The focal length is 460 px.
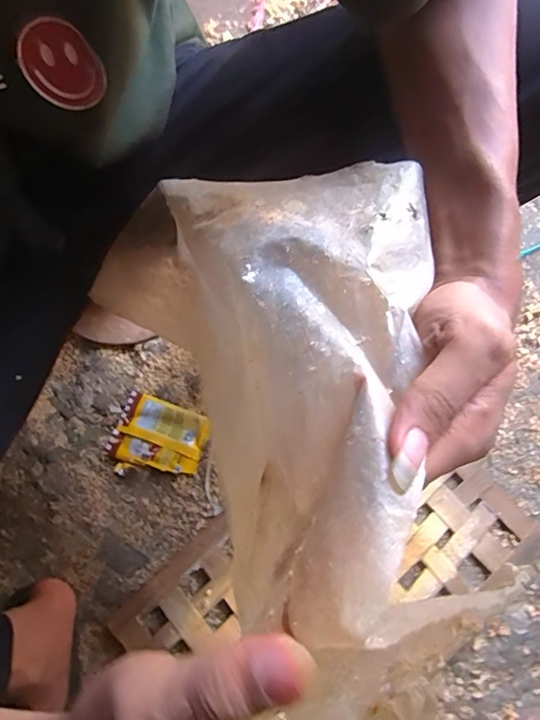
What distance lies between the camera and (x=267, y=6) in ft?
3.052

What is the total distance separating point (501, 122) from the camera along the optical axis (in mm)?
246

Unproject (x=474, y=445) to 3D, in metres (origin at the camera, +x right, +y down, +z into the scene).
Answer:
(0.083, 0.035, 0.186)

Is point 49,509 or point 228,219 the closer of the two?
point 228,219

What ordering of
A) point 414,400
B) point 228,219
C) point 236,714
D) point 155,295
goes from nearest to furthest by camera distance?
1. point 236,714
2. point 414,400
3. point 228,219
4. point 155,295

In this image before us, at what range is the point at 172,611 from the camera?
24.44 inches

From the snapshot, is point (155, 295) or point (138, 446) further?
point (138, 446)

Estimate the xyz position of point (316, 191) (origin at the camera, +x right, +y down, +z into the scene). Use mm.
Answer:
(29, -104, 282)

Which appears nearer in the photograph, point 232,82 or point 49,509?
point 232,82

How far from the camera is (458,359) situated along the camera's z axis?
18.3cm

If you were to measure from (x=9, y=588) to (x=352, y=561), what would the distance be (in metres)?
0.669

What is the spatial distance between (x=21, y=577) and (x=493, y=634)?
65.1cm

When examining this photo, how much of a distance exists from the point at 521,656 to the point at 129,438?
0.614 m

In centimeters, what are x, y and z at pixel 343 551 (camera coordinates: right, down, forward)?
(2.6, 6.8, 16.4)

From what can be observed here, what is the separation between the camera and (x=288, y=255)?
0.243 meters

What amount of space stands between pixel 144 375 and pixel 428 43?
601 mm

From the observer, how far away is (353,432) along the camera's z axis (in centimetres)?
18.4

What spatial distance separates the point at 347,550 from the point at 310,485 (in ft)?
0.151

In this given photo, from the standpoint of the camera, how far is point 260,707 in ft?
0.438

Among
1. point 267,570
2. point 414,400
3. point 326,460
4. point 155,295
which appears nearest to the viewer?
point 414,400

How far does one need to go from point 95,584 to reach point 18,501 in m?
0.168

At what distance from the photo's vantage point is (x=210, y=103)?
38.7 centimetres

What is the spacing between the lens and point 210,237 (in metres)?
0.284
